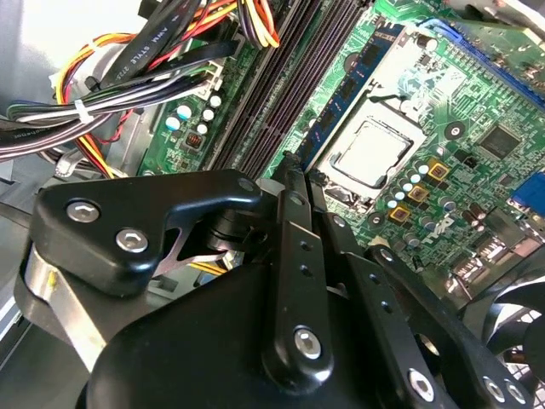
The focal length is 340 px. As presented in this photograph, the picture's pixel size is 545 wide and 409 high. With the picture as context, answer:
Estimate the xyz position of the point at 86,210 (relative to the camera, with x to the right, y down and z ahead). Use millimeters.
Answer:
(-40, 2, 72)

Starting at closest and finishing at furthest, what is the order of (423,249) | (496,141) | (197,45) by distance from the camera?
(197,45) < (496,141) < (423,249)

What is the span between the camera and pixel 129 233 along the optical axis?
0.07m

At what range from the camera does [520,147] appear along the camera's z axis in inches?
8.08

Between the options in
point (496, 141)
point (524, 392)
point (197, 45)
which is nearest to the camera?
point (524, 392)

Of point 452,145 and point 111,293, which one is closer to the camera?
point 111,293

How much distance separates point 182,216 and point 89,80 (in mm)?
81

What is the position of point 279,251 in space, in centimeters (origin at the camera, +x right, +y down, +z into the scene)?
(0.2, 1.3, 8.7)

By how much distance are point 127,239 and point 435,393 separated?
2.71 inches

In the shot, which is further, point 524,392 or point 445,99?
point 445,99

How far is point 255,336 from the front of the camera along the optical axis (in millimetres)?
67

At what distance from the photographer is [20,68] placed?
0.20 metres

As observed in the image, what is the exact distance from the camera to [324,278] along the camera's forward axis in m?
0.08

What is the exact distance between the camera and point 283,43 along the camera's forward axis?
0.551ft

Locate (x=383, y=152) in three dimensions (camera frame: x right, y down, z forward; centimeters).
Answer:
(6.7, -3.0, 20.0)

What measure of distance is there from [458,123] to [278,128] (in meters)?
0.11

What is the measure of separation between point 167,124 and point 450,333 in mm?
164

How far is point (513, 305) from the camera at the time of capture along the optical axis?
0.627 ft

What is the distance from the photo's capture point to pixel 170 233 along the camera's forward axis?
0.313 feet

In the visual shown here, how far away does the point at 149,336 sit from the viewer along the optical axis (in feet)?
0.19

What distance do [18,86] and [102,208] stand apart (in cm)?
18.4

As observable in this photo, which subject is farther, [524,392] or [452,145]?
[452,145]

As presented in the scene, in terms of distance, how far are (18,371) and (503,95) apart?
313mm
